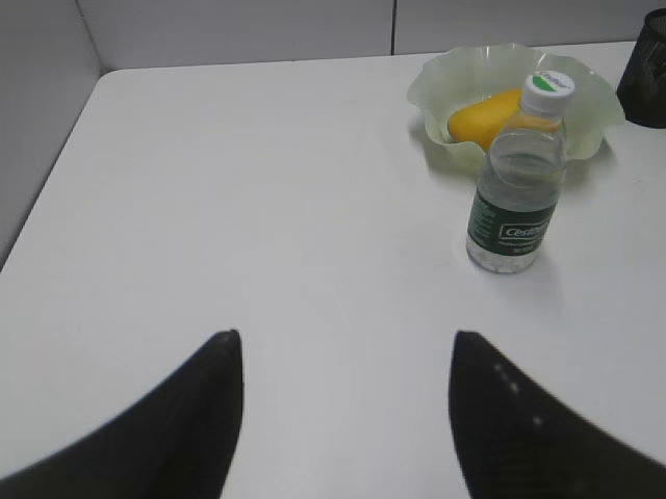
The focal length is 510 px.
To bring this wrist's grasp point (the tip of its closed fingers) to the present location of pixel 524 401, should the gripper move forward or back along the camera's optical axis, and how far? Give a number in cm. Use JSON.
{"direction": "back", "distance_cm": 3.4}

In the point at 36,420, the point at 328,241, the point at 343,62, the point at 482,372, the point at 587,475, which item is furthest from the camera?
the point at 343,62

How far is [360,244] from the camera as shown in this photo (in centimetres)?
46.7

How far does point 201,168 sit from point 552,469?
1.701 ft

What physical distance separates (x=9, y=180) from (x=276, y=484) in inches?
14.87

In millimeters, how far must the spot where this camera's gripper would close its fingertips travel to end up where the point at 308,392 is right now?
264

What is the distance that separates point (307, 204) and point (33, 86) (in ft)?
1.02

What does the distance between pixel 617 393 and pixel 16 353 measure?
17.62 inches

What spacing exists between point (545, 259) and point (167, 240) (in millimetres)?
342

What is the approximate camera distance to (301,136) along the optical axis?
1.913ft

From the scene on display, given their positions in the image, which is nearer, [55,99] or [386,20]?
[55,99]

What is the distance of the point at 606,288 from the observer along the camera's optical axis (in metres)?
0.43

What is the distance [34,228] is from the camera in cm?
49.4

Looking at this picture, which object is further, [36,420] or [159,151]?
[159,151]

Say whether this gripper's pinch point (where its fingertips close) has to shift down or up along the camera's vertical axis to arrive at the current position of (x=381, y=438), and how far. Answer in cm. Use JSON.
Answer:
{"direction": "down", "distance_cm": 10.4}

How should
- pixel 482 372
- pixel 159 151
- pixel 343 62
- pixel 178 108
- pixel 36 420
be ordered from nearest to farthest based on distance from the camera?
1. pixel 482 372
2. pixel 36 420
3. pixel 159 151
4. pixel 178 108
5. pixel 343 62

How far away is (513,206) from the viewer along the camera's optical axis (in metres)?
0.38

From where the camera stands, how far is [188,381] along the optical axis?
0.09 metres

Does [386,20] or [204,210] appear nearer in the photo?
[204,210]

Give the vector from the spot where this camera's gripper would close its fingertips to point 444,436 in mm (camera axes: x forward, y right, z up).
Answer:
(226, 72, -103)

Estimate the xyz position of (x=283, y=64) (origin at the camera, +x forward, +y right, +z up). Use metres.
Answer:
(0.693, -0.067, 0.225)

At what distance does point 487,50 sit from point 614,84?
0.562ft

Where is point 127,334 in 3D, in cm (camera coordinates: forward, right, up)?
(40.8, -16.3, -8.2)

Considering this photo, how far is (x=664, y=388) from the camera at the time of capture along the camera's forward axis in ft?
1.20

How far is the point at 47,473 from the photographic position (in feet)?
0.22

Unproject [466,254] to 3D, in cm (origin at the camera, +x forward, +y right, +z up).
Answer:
(45.6, 11.9, -2.1)

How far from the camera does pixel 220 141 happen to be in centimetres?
58.0
